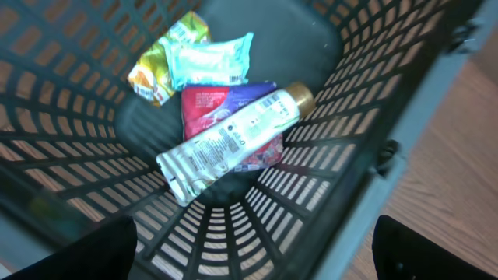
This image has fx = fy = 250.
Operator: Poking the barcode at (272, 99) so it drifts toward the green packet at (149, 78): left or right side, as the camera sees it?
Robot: Right.
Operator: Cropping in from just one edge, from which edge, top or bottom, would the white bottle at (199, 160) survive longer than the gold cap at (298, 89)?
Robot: Top.
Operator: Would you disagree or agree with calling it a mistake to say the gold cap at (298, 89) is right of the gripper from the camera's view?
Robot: Disagree.
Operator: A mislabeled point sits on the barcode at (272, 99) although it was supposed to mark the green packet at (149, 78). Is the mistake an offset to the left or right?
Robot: Right.
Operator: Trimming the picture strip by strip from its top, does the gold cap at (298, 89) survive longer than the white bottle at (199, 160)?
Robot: No.
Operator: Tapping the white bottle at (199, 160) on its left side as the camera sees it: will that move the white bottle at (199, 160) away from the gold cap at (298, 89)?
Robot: No.
